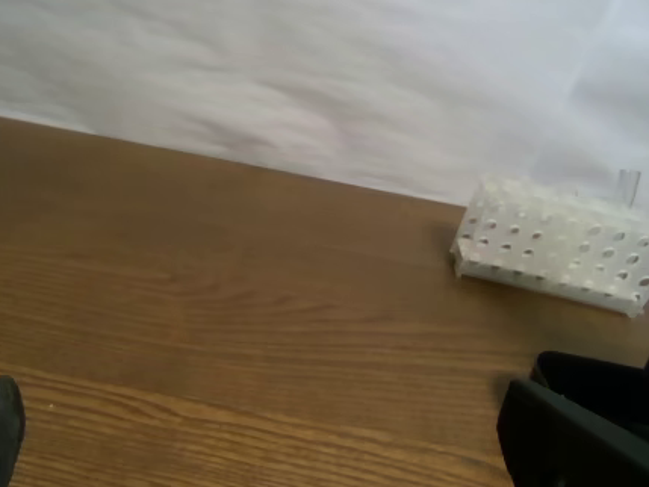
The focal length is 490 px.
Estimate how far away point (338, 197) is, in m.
0.606
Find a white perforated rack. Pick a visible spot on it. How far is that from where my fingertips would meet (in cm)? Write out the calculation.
Where the fingertips would meet: at (258, 409), depth ≈ 9.6 cm
White perforated rack: at (562, 244), depth ≈ 45.3 cm
Ahead = object depth - fingertip depth = 45.3 - 9.6 = 35.7 cm
Right of the fingertips ≈ 28.4 cm
Down from the fingertips ≈ -2.1 cm
Total distance = √(ahead² + right² + down²) = √(35.7² + 28.4² + (-2.1)²) = 45.7 cm
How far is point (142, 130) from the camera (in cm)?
63.7
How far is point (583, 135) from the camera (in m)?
0.584
